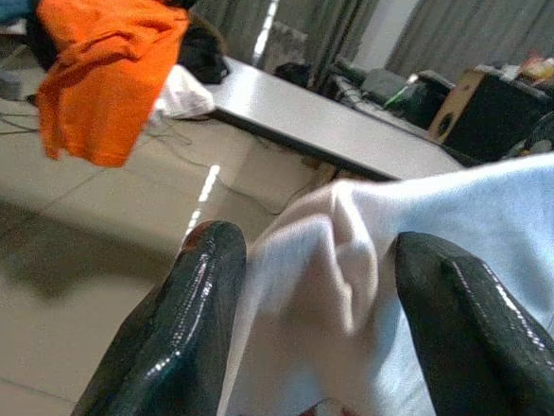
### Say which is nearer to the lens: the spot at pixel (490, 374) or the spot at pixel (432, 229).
The spot at pixel (490, 374)

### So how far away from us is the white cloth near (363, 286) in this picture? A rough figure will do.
96 mm

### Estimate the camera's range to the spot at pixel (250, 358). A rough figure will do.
104 mm

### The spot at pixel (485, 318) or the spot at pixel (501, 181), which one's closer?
The spot at pixel (485, 318)

